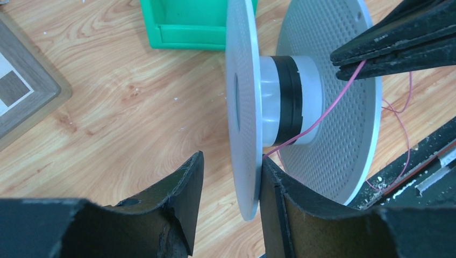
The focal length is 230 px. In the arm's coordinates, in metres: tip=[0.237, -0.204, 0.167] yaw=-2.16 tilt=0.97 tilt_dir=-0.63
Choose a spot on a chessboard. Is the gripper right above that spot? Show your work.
Chessboard: at (35, 90)
Spot straight below the gripper: (223, 154)
Error right in the picture ≈ -0.219 m
Error up in the picture ≈ 0.072 m
Picture right, in the arm's axes = (cos(yaw), sin(yaw)) = (cos(-2.16), sin(-2.16)) = (-0.556, -0.831)
Picture up, in the arm's axes = (-sin(yaw), cos(yaw)) = (0.831, -0.556)
Move = error right * picture right + error up * picture up = -0.219 * (-0.556, -0.831) + 0.072 * (0.831, -0.556) = (0.182, 0.142) m
New position = tip + move = (0.237, -0.204) + (0.182, 0.142) = (0.419, -0.062) m
Distance to move = sqrt(0.182^2 + 0.142^2) = 0.231 m
Lined up (within 0.02 m)? 0.231 >= 0.02, so no
